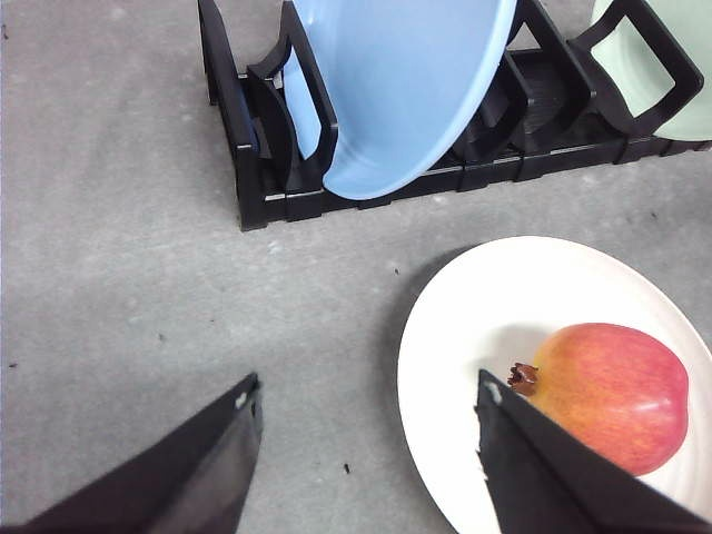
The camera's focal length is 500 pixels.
**Distance from camera to pixel x=58, y=239 minus distance to the pomegranate near x=612, y=394: what is it?**
Roughly 6.5 cm.

**How far from the camera would you say the white plate near x=490, y=302 is?**
I'd say 32.9 cm.

**how much further is pixel x=656, y=334 than pixel x=487, y=383 from the cam**
21.5 cm behind.

**Please compare pixel x=55, y=424 and pixel x=246, y=294 and say which is nearer to the camera.**
That's pixel x=55, y=424.

**Estimate the distance from the camera to pixel x=195, y=337.**
It's about 28.9 cm away.

**Depth estimate for pixel x=379, y=392, please.**
It's 29.5 cm away.

